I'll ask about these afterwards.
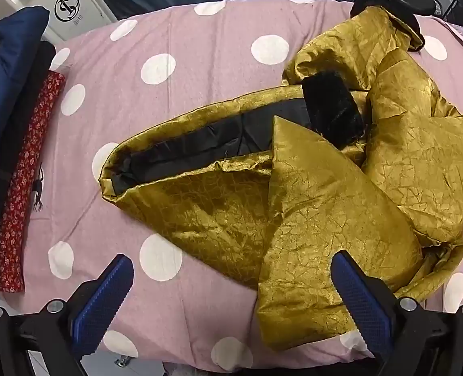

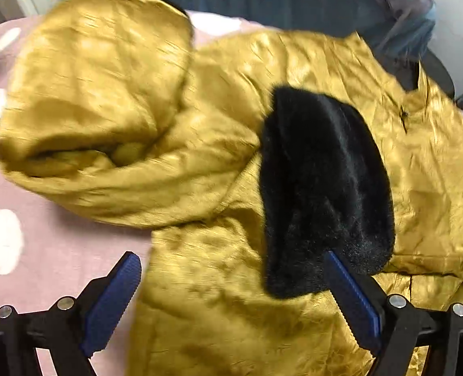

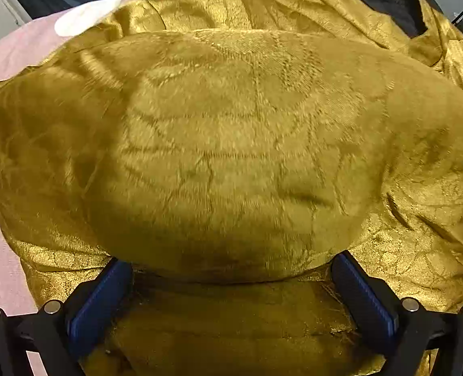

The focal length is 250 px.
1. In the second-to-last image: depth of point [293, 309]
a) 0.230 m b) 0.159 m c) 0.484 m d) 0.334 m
b) 0.159 m
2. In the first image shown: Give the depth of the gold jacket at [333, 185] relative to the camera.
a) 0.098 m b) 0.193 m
b) 0.193 m
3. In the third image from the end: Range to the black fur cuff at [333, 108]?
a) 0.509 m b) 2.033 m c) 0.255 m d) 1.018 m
c) 0.255 m
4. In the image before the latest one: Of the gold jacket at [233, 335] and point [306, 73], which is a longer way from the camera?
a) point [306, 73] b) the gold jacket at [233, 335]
a) point [306, 73]
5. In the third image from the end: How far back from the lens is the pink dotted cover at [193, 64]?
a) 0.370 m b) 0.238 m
a) 0.370 m
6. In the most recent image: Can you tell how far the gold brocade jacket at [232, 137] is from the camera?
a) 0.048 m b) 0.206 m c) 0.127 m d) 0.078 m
d) 0.078 m
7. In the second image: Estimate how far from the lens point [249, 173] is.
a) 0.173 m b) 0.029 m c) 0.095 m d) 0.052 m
a) 0.173 m
